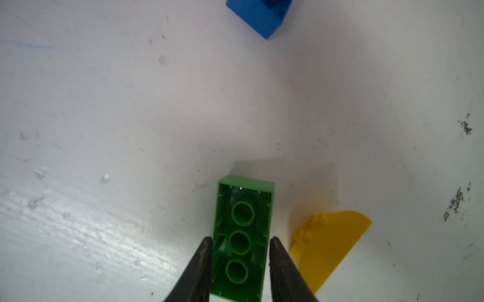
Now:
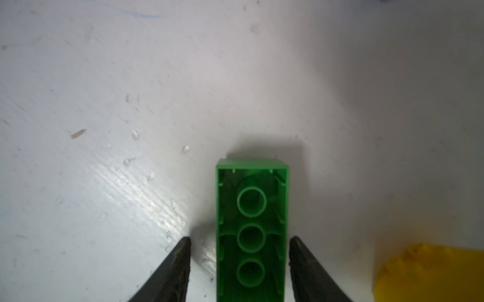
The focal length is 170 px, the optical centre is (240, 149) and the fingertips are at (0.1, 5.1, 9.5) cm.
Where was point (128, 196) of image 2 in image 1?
[40, 240]
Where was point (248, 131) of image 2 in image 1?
[169, 152]
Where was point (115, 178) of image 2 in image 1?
[18, 223]
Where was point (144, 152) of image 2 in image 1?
[54, 189]
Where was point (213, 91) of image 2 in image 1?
[128, 120]
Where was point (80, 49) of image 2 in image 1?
out of view
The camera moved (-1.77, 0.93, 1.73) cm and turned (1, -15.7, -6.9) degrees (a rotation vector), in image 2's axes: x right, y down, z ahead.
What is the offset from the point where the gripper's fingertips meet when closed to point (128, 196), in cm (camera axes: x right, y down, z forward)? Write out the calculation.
Match in image 1: (40, 240)
Lens distortion: small
With the camera's turn undone = (40, 240) rotated by (-1, 15.7, 6.9) degrees = (118, 206)
Disparity in x = 118 - 128 = -10 px
Pixels from centre = 118 - 240 = -122 px
Depth = (focal length * move right - pixels from centre * move ahead) / disparity = (170 * (-1.77) - (-122) * 1.73) / (-10) = (-300.9 - (-211.06)) / (-10) = -89.84 / (-10) = 9.0 cm
Right of the camera = (x - centre x) * depth / focal length = (128 - 240) * 9.0 / 170 = -5.9 cm
Down from the camera = (y - centre y) * depth / focal length = (196 - 149) * 9.0 / 170 = 2.5 cm
Offset = (right, down, depth) - fingertips = (-5.9, 2.5, 9.0) - (0.1, 5.1, 9.5) = (-6.0, -2.6, -0.5) cm
Between the fingers? no
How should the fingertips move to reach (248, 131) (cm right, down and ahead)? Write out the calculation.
Match in image 1: (169, 152)
Lens distortion: small
With the camera's turn undone = (169, 152) rotated by (-1, 15.7, 6.9) degrees = (219, 149)
Disparity in x = 219 - 248 = -29 px
Pixels from centre = 219 - 240 = -21 px
Depth = (focal length * move right - pixels from centre * move ahead) / disparity = (170 * (-1.77) - (-21) * 1.73) / (-29) = (-300.9 - (-36.33)) / (-29) = -264.57 / (-29) = 9.1 cm
Right of the camera = (x - centre x) * depth / focal length = (248 - 240) * 9.1 / 170 = 0.4 cm
Down from the camera = (y - centre y) * depth / focal length = (131 - 149) * 9.1 / 170 = -1.0 cm
Offset = (right, down, depth) - fingertips = (0.4, -1.0, 9.1) - (0.1, 5.1, 9.5) = (0.3, -6.1, -0.4) cm
Between the fingers? no
